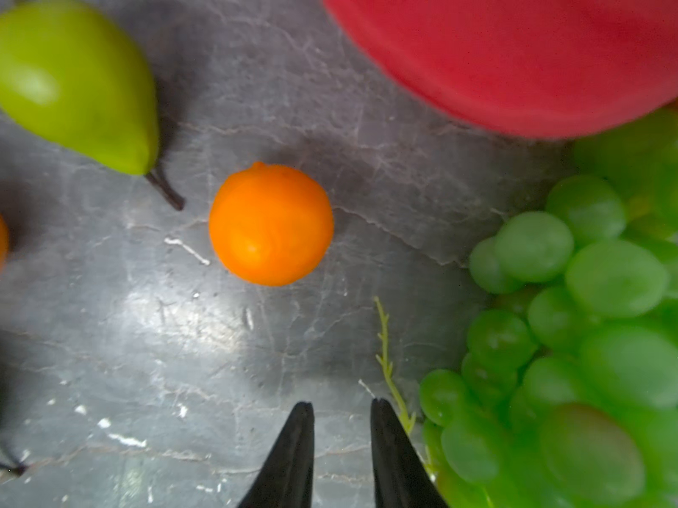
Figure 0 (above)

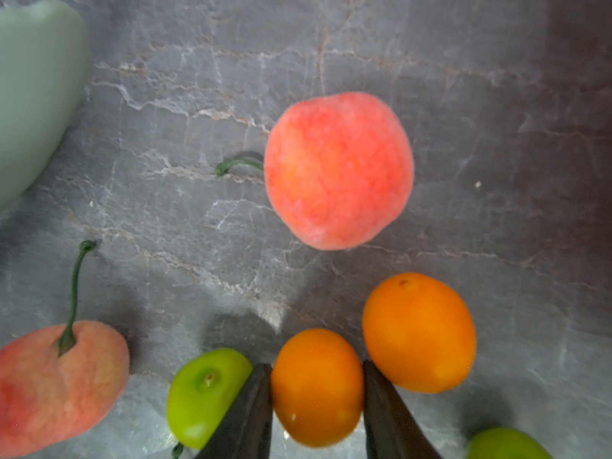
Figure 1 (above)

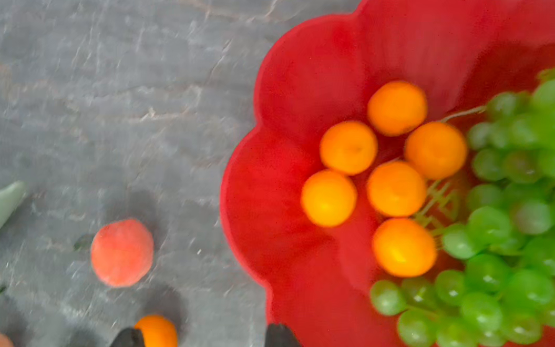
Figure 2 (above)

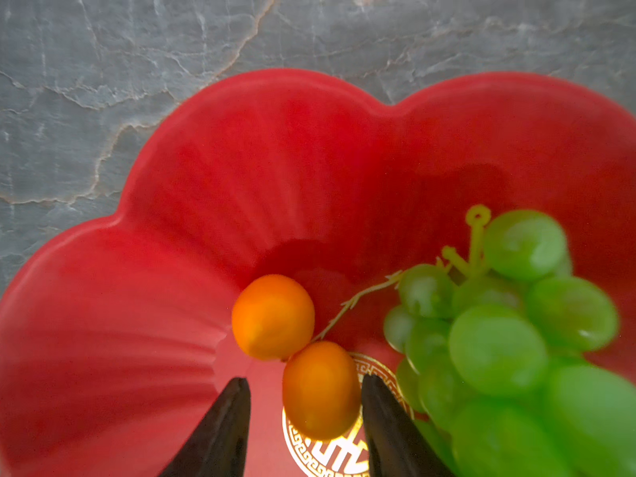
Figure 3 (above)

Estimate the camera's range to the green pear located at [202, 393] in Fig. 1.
approximately 8.9 cm
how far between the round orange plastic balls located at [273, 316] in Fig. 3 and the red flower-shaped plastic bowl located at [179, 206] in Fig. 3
approximately 4.9 cm
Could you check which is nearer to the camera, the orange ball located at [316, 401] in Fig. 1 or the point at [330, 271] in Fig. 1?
the orange ball located at [316, 401] in Fig. 1
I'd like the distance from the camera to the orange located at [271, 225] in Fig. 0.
approximately 6.8 cm
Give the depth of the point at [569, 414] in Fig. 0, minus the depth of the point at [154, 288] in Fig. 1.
-4.4 cm
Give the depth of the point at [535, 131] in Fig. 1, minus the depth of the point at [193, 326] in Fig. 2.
-16.4 cm
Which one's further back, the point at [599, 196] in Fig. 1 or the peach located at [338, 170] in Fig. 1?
the point at [599, 196] in Fig. 1
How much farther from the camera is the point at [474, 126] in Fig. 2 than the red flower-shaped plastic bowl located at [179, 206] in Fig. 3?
16.5 cm
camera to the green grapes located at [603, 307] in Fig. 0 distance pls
approximately 7.2 cm
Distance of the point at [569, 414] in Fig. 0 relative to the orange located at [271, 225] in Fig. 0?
approximately 8.4 cm
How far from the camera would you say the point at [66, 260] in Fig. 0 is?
approximately 9.3 cm
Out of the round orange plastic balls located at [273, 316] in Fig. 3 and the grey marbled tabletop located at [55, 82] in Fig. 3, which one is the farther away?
the grey marbled tabletop
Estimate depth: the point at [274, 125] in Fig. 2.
approximately 22.6 cm
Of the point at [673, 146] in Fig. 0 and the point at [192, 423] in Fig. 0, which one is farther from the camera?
the point at [192, 423] in Fig. 0
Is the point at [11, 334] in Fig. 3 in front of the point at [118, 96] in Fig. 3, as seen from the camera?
yep
